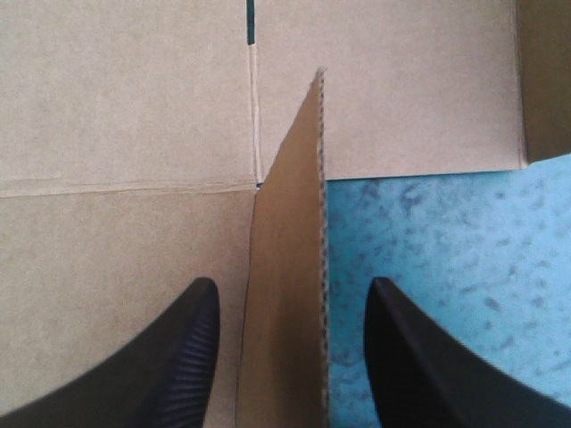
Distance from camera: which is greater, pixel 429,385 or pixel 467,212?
pixel 467,212
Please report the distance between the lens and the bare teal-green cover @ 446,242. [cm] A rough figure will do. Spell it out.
seventeen centimetres
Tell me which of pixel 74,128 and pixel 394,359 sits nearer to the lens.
pixel 394,359
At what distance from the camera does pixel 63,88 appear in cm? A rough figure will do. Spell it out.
twenty centimetres
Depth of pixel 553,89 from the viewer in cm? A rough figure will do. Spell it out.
fourteen centimetres
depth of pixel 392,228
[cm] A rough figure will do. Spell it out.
seventeen centimetres
